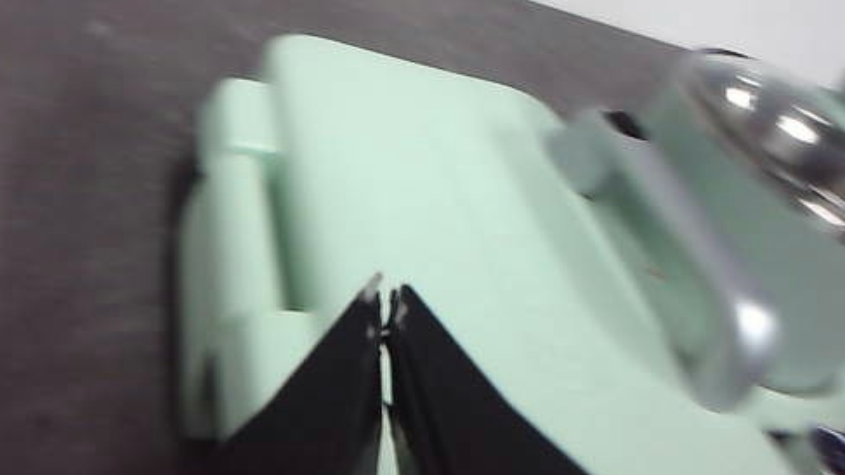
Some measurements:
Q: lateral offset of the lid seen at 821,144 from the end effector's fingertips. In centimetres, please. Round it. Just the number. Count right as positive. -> 20
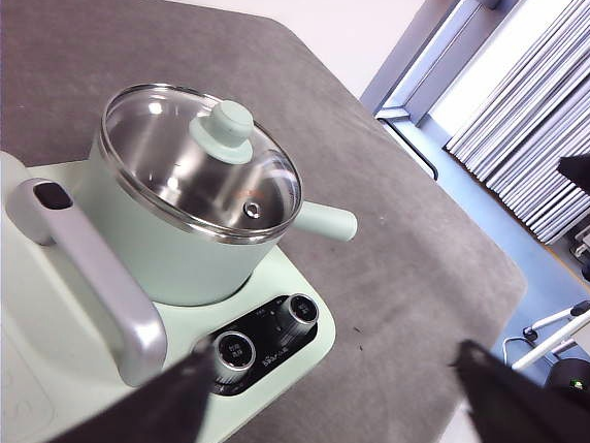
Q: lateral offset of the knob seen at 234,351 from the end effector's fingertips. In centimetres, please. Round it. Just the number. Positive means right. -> -8
